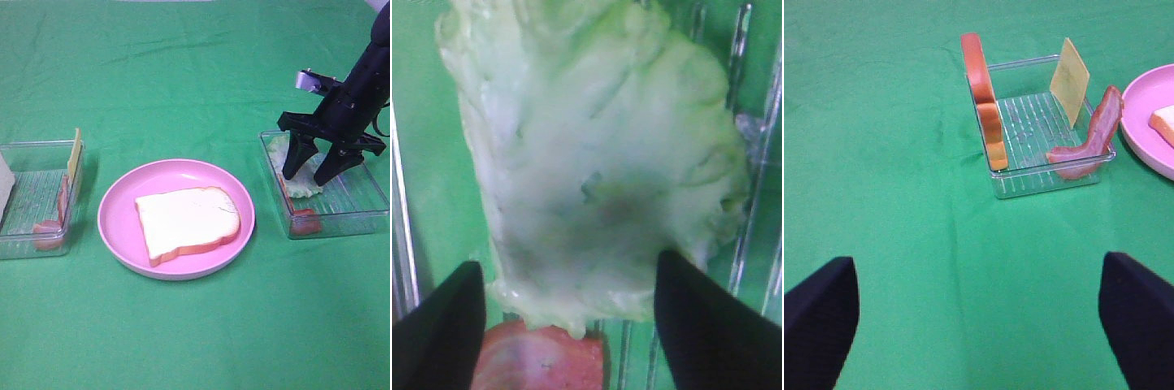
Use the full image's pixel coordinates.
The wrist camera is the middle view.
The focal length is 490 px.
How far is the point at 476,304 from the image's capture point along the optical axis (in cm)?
11.2

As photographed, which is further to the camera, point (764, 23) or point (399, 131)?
point (399, 131)

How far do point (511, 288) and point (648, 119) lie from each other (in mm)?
58

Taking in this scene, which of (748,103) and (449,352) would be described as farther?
(748,103)

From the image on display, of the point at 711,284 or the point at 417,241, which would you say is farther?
the point at 417,241

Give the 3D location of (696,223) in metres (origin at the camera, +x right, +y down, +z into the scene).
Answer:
(0.027, 0.007, 0.124)

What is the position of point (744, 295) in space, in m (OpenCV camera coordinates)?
(0.050, 0.032, 0.161)

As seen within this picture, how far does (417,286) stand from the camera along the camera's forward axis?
208 mm

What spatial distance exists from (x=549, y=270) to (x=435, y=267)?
8.8cm

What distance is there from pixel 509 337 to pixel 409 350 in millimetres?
125

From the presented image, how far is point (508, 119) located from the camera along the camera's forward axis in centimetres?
11.0

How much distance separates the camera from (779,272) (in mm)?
154

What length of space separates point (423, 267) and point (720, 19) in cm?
14.7

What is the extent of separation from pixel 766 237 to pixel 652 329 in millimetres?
55

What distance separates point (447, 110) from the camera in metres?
0.166

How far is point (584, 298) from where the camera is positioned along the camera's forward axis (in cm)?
13.5

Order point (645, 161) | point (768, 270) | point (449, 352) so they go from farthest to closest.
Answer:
point (768, 270), point (645, 161), point (449, 352)

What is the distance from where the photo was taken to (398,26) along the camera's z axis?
0.159 meters

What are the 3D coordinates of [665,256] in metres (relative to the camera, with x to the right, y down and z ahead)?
(0.019, 0.015, 0.120)

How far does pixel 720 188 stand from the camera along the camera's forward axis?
0.122 meters

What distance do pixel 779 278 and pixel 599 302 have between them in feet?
0.194

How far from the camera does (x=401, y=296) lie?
212 millimetres

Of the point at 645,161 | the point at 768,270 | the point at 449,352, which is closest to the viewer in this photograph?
the point at 449,352
